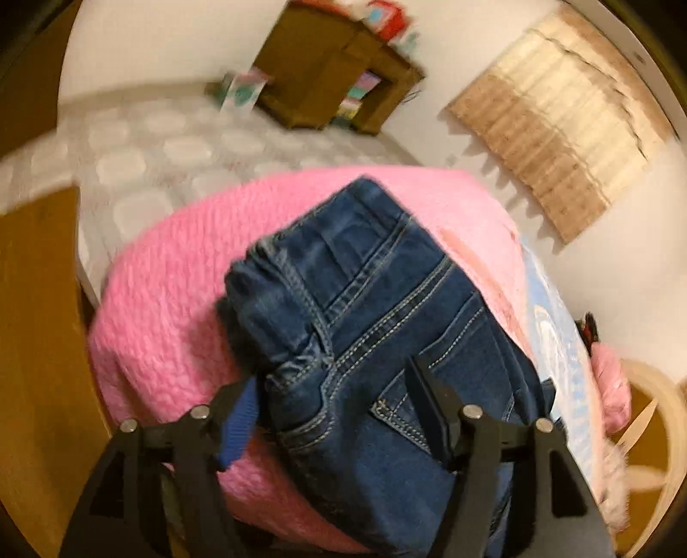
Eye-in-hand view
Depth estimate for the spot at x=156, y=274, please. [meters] Roughly 0.133 meters
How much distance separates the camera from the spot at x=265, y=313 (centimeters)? Roughly 9.6 centimeters
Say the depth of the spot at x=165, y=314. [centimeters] Roughly 12.6 centimeters
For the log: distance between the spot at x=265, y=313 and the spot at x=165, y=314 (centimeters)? Roughly 7.6 centimeters
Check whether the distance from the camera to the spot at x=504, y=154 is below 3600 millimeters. Yes
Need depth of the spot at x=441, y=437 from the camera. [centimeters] Roughly 6.6 centimeters
